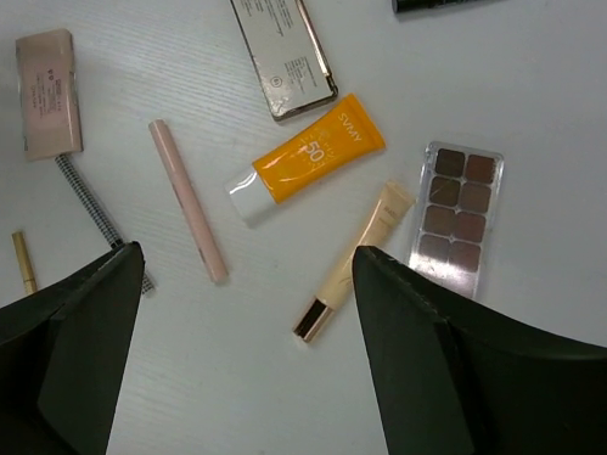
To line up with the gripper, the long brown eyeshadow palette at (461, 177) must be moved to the left in this image.
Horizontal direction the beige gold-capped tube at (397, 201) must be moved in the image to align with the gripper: left.
